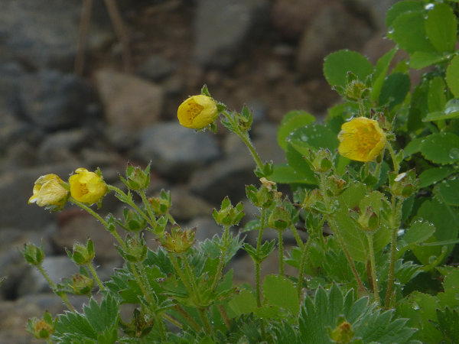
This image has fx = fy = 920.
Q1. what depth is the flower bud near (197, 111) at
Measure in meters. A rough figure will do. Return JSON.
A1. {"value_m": 0.40}

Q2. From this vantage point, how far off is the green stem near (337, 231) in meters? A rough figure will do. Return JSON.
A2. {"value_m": 0.37}

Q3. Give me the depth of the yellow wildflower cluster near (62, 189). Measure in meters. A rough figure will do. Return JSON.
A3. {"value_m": 0.40}

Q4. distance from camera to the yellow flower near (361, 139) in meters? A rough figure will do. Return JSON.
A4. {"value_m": 0.37}

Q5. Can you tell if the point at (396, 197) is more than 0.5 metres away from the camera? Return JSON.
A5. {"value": false}

